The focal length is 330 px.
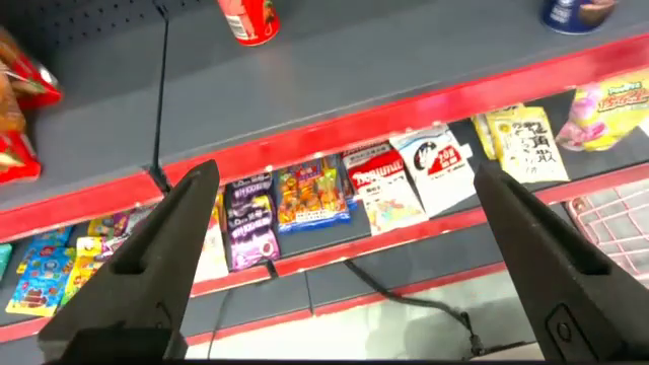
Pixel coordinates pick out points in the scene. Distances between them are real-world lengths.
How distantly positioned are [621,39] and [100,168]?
0.600 m

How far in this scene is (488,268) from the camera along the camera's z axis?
3.462ft

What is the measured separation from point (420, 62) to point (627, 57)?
218 millimetres

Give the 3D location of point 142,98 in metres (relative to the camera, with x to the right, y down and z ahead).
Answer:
(-0.246, -0.126, 0.456)

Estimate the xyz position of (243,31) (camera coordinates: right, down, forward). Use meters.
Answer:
(-0.104, -0.211, 0.441)

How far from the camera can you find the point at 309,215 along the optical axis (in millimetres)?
743

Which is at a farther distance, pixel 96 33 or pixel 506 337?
pixel 506 337

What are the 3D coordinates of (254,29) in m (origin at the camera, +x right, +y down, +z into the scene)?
(-0.090, -0.212, 0.437)

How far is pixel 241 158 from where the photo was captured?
387mm

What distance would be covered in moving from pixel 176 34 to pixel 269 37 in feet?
0.546

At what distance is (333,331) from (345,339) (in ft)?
0.155

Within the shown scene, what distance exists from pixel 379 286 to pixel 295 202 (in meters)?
0.469

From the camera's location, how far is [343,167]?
0.795 meters

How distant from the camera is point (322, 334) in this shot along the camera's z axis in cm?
111.9

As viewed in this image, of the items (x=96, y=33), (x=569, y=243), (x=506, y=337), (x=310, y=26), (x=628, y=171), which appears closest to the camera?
(x=569, y=243)

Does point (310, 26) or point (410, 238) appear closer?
point (310, 26)

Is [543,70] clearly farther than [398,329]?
No

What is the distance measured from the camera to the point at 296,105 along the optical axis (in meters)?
0.385

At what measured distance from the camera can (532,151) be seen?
72.5cm

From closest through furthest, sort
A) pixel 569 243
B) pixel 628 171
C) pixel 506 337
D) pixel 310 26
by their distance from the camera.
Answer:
pixel 569 243
pixel 310 26
pixel 628 171
pixel 506 337

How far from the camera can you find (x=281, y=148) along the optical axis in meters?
0.384

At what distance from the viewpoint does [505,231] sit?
10.9 centimetres

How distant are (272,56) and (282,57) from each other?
0.052 ft
